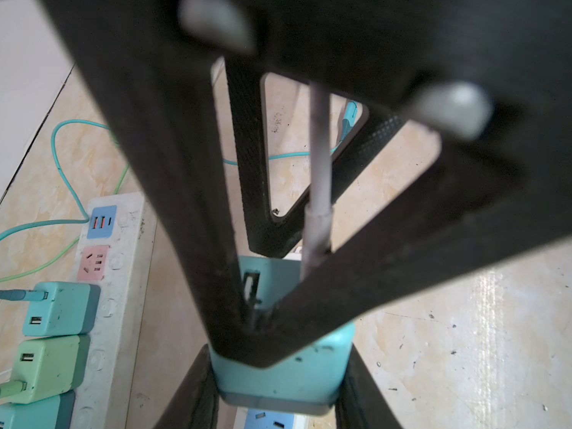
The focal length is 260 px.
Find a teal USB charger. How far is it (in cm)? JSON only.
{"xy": [26, 427], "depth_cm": 19.3}
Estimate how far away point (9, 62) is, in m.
0.420
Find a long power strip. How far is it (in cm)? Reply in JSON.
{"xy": [116, 240], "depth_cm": 27.2}
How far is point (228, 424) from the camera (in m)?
0.216
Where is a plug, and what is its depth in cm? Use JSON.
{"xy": [49, 362], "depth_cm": 20.5}
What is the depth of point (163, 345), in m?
0.253
